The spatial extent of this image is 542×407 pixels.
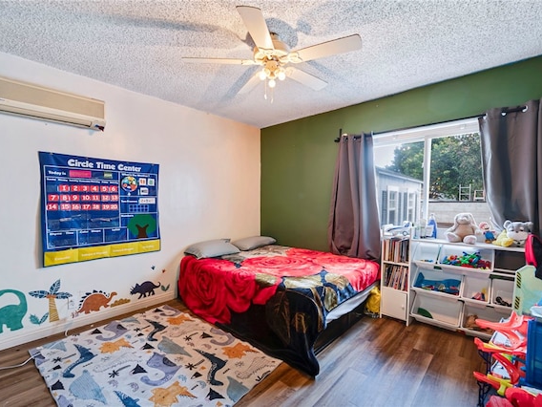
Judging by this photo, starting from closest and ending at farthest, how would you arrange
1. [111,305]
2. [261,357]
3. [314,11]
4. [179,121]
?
[314,11] → [261,357] → [111,305] → [179,121]

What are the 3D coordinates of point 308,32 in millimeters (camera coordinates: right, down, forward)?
(277, -1249, 1818)

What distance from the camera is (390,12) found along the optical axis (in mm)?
1605

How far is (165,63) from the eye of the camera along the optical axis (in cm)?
223

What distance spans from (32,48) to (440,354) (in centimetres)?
417

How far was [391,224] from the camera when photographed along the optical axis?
3.16 meters

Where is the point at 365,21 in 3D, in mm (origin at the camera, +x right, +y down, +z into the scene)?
(650, -1244, 1695)

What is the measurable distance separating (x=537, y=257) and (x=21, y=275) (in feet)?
13.7

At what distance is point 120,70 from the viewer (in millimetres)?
2362

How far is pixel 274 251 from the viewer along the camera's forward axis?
3.44 meters

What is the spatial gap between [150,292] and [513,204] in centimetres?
384

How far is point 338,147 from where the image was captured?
10.9 ft

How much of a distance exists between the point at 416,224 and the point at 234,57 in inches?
98.2

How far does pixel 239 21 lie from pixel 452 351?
10.0ft

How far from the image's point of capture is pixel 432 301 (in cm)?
255

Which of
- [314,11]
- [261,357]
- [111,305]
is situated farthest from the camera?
[111,305]

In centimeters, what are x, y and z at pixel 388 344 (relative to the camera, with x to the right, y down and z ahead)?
(105, 125, 220)

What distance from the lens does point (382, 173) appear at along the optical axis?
3120 millimetres

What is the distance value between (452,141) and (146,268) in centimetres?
375

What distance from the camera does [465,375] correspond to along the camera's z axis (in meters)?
1.78

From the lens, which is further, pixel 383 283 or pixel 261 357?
pixel 383 283

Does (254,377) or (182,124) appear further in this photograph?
(182,124)

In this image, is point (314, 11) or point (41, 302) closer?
point (314, 11)
